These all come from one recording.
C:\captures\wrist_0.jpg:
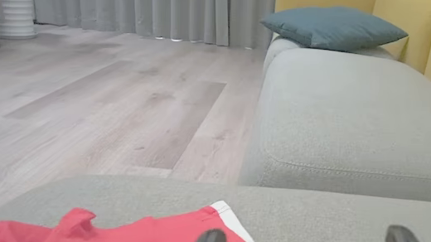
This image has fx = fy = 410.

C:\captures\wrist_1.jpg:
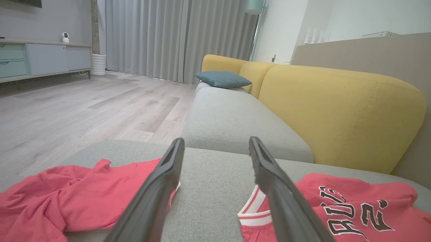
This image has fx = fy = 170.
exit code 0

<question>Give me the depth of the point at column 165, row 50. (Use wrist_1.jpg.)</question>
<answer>About 11.1 ft from the camera.</answer>
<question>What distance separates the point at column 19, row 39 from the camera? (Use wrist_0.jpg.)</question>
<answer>That's 10.8 ft.</answer>
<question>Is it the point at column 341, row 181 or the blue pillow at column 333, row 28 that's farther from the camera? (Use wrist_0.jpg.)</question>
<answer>It would be the blue pillow at column 333, row 28.</answer>
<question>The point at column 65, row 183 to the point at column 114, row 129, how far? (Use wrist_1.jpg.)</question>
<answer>Roughly 3.6 ft in a straight line.</answer>
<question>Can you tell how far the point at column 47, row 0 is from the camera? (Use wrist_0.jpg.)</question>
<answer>Looks like 13.1 ft.</answer>
